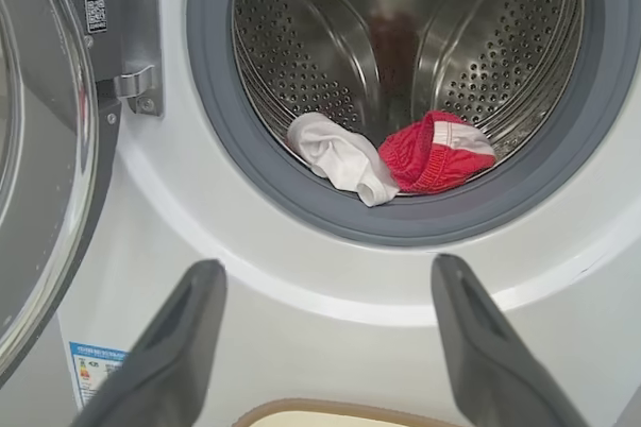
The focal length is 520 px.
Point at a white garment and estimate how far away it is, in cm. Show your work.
Pixel: (337, 152)
Endpoints: (292, 123), (397, 193)
Size in pixels = sqrt((397 - 292)**2 + (193 - 123)**2) = 126 px
True size ~ 11.4 cm
Distance from the camera = focal length * true size / size in pixels = 520 * 11.4 / 126 = 47.0 cm
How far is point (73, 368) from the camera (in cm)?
54.7
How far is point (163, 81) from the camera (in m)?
0.398
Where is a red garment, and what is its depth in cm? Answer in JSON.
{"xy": [436, 152], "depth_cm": 49.7}
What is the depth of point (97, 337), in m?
0.517
